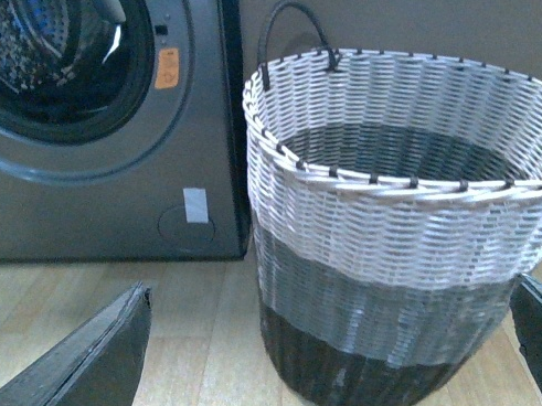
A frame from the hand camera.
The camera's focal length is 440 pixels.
<question>Camera-wise, the surface at (381,356) or the surface at (478,111), which is closer?</question>
<answer>The surface at (381,356)</answer>
<question>Is the surface at (529,291) set back farther from the camera than the surface at (112,273)?</question>
<answer>No</answer>
<question>How much distance separates the camera from the surface at (189,130)? A rough figure will do.</question>
<answer>72 cm</answer>
